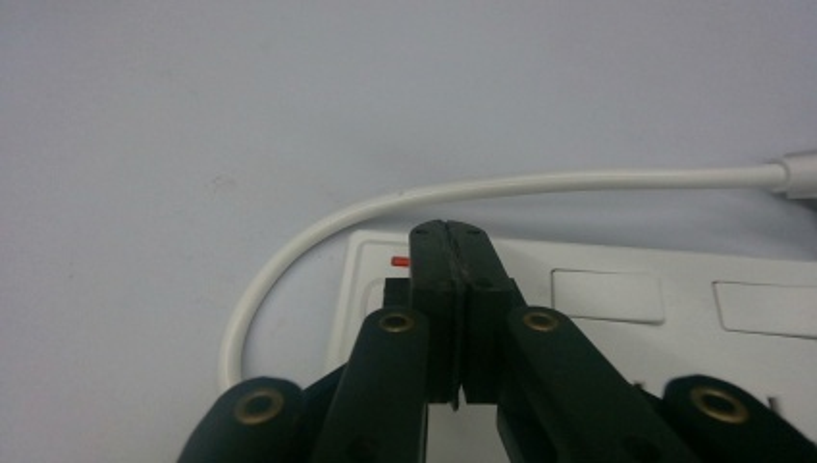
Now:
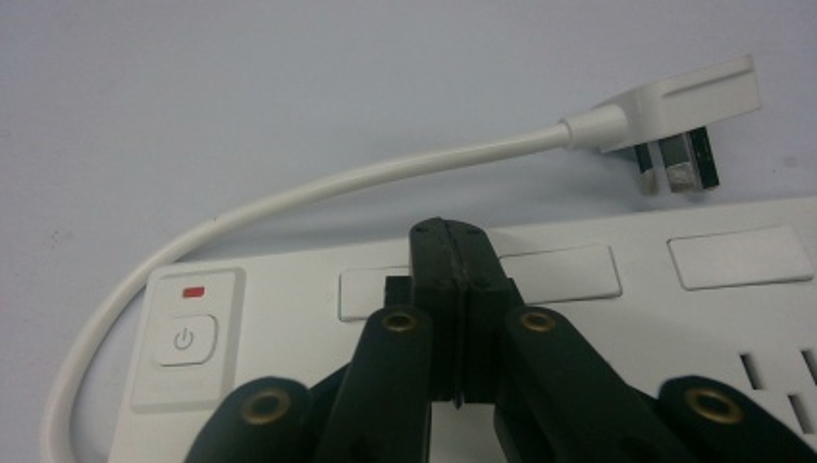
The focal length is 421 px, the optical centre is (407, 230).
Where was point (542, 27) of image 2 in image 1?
[719, 65]
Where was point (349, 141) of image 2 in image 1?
[520, 142]
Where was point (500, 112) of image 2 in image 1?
[674, 141]
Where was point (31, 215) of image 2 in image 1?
[195, 156]
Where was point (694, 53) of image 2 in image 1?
out of view
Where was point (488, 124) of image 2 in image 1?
[662, 150]
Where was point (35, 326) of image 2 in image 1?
[200, 264]
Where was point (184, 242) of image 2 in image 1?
[363, 210]
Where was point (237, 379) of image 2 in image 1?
hidden
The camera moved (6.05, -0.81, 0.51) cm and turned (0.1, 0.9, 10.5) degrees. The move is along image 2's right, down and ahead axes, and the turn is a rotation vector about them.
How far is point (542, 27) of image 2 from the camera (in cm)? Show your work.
In image 1: (719, 65)
Lens distortion: small
Corrected for the turn = (719, 65) rotated by (-0.1, -0.9, -10.5) degrees = (674, 15)
Shift in x = 674 - 542 = 132 px
Pixels from centre = 674 - 407 = 267 px
Depth = (focal length · move right - pixels from centre · move ahead) / shift = (421 · 6.05 - 267 · 0.51) / 132 = (2547.05 - 136.17) / 132 = 2410.88 / 132 = 18.3 cm
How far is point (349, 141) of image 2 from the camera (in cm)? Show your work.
In image 1: (520, 142)
Lens distortion: small
Corrected for the turn = (520, 142) rotated by (-0.1, -0.9, -10.5) degrees = (495, 125)
Shift in x = 495 - 349 = 146 px
Pixels from centre = 495 - 407 = 88 px
Depth = (focal length · move right - pixels from centre · move ahead) / shift = (421 · 6.05 - 88 · 0.51) / 146 = (2547.05 - 44.88) / 146 = 2502.17 / 146 = 17.1 cm
